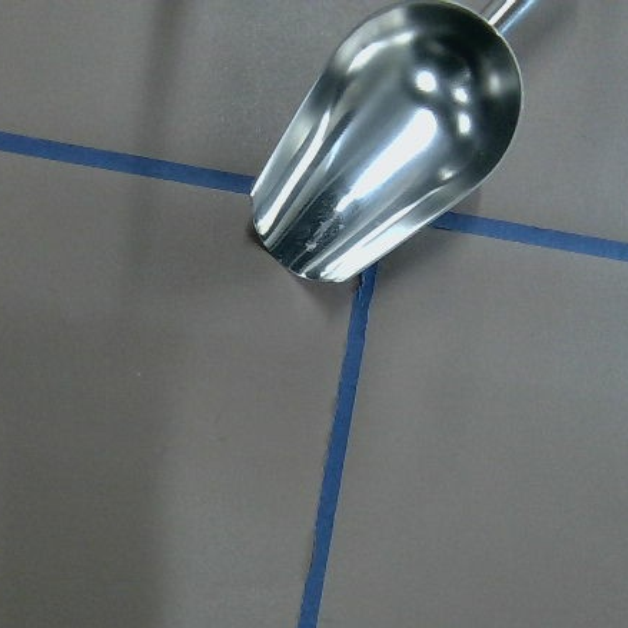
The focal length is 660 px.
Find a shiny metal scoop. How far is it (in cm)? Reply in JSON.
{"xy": [405, 122], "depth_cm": 33.8}
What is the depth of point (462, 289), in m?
0.367
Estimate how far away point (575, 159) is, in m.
0.368
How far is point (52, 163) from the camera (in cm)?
36.0
